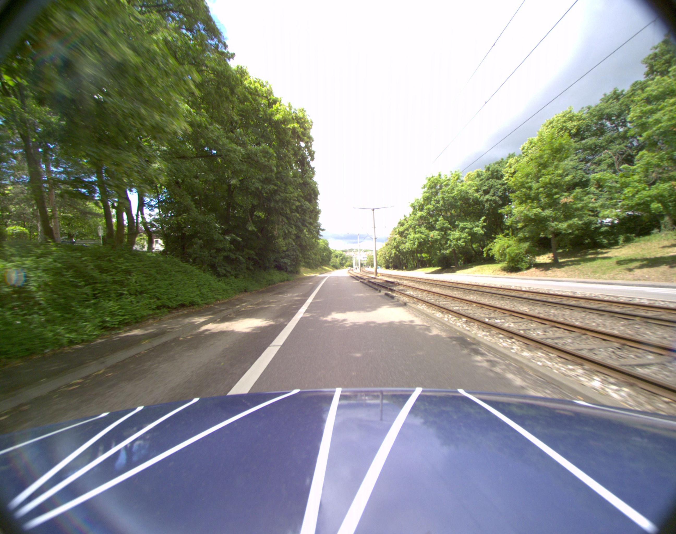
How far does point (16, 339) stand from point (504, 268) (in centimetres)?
3142

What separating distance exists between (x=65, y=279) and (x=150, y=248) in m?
7.17

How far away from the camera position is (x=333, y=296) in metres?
13.9

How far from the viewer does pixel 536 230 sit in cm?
2066

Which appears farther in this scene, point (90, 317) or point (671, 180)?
point (671, 180)

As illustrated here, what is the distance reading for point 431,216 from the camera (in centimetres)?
3468

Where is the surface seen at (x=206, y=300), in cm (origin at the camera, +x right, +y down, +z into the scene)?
(-573, 134, 1028)

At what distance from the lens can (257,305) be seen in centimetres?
1126

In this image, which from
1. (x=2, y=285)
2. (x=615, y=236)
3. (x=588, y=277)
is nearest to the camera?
(x=2, y=285)

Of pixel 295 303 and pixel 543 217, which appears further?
pixel 543 217

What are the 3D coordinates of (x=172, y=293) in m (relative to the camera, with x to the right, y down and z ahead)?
(-6.12, 0.87, 8.72)

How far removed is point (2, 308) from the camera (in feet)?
16.9

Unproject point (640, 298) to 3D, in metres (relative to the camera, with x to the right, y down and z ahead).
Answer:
(10.92, 1.06, 8.61)

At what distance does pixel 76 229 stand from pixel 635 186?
60.4 m

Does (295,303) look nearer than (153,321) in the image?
No

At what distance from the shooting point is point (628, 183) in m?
13.3

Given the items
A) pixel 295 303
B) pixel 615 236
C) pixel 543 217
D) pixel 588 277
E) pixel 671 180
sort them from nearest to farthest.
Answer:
pixel 295 303 < pixel 671 180 < pixel 588 277 < pixel 543 217 < pixel 615 236

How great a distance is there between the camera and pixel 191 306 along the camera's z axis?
30.3 feet

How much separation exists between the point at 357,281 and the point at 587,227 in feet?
73.9

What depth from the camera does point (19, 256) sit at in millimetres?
6358

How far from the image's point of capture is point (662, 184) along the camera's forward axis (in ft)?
40.3

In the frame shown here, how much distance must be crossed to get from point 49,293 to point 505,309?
12.8 metres

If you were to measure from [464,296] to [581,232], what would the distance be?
2396 centimetres
